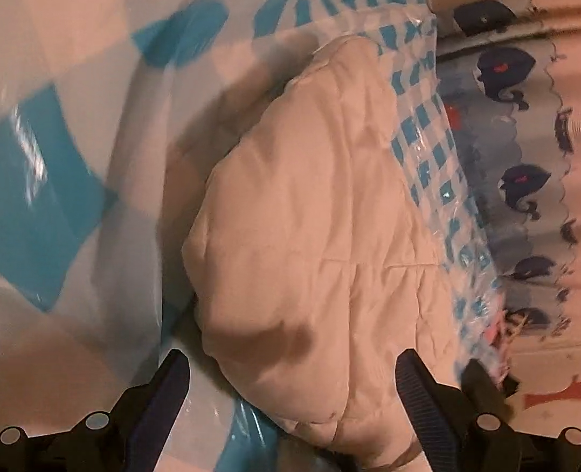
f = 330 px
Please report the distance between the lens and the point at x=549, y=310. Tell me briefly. 127.4cm from the camera.
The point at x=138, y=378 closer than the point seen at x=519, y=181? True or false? True.
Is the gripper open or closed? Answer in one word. Open
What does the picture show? It shows a robot gripper's dark fingers near a crumpled beige cloth item on a blue and white checked fabric.
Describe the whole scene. A crumpled pale beige cloth item lies on a blue and white checked fabric surface. Grey fabric with dark printed shapes hangs or lies in folds along the right side. Two dark, rounded gripper fingers reach in from the bottom edge.
